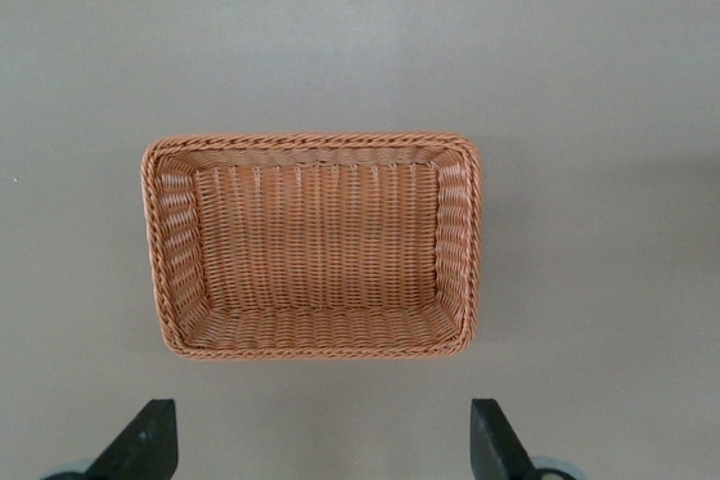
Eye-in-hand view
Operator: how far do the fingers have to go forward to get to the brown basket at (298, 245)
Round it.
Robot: 0.42 metres
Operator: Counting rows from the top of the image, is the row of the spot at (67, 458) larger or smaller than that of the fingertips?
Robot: larger
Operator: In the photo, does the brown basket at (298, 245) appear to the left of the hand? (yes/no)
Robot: yes
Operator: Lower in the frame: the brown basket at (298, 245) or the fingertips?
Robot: the fingertips
